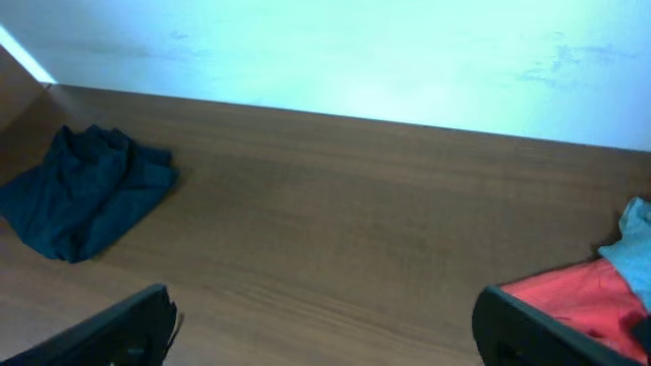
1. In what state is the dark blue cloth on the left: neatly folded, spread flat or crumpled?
The dark blue cloth is crumpled.
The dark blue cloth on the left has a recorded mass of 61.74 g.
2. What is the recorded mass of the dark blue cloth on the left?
The recorded mass of the dark blue cloth is 61.74 g.
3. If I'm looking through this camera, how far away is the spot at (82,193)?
roughly 24.4 inches
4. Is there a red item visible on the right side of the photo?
Yes, there is.
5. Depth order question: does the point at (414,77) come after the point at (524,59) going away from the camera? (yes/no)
yes
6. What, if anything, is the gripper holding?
Nothing.
